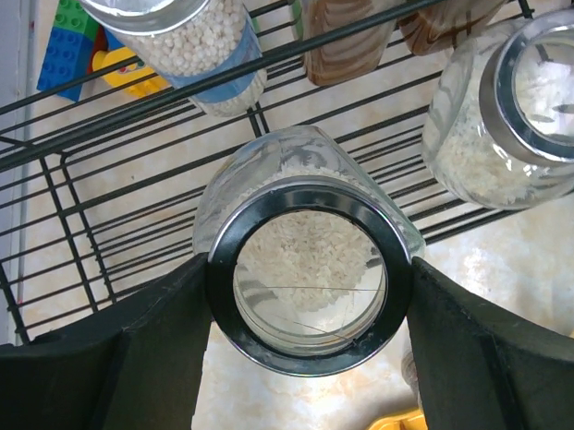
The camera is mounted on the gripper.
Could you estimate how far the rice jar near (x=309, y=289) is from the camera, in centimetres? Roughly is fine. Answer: The rice jar near (x=309, y=289) sits about 13 cm away.
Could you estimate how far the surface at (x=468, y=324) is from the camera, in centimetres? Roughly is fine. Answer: The surface at (x=468, y=324) sits about 8 cm away.
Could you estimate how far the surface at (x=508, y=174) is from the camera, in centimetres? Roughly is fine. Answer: The surface at (x=508, y=174) sits about 19 cm away.
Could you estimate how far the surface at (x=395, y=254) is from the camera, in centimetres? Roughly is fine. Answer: The surface at (x=395, y=254) sits about 12 cm away.
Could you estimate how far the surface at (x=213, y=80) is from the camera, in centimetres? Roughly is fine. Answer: The surface at (x=213, y=80) sits about 18 cm away.
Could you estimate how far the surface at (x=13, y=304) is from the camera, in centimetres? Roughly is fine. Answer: The surface at (x=13, y=304) sits about 30 cm away.
